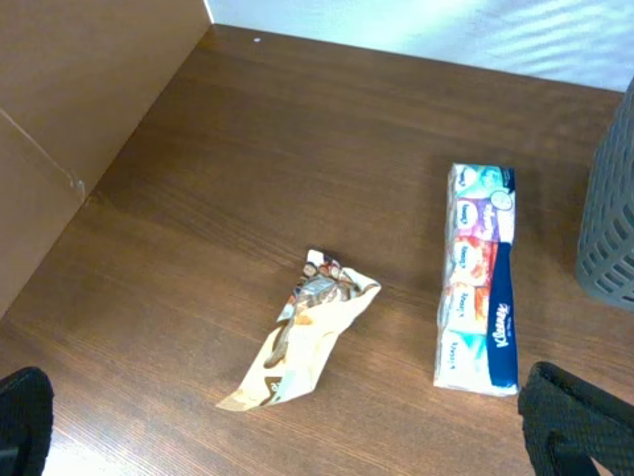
1. To find the colourful tissue pack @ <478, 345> in the image after spotting the small beige packet @ <334, 292>, should I look right or left?
right
2. In an upside-down mirrored copy of this picture, flipped only top to bottom, which half holds the colourful tissue pack: right or left?
right
